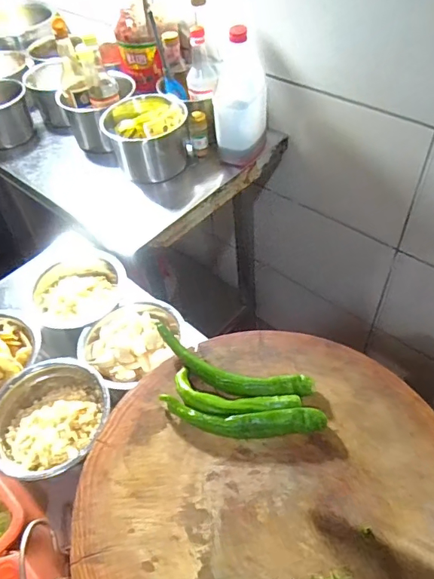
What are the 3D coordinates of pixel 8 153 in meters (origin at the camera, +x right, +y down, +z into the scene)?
(-0.514, -0.336, 1.119)

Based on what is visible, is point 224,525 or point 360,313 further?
point 360,313

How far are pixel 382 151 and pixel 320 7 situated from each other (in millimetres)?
300

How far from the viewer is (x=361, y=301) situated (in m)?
1.24

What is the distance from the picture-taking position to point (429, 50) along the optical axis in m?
0.77

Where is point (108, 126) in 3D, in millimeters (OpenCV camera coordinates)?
(-222, -336, 933)

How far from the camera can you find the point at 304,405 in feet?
1.73

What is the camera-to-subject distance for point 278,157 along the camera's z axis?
43.03 inches

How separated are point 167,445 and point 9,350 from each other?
0.956 feet

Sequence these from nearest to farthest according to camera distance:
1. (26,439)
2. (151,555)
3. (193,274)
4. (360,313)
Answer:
(151,555) → (26,439) → (360,313) → (193,274)

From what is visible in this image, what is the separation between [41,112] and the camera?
3.769 feet

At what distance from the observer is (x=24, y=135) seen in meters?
1.13

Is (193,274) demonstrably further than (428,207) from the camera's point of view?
Yes

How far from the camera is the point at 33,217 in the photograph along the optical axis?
1452mm

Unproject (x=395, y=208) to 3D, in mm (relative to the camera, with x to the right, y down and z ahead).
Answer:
(385, -175, 979)

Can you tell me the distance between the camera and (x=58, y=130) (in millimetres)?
1137

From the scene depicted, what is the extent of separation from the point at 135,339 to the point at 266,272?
83.0 cm

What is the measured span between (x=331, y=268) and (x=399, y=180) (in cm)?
36.4

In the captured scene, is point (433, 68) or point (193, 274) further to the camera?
point (193, 274)

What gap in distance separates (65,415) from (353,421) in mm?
355

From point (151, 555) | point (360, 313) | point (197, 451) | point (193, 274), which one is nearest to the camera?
point (151, 555)

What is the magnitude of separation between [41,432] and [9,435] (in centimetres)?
4.3

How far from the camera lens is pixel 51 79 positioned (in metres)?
1.12
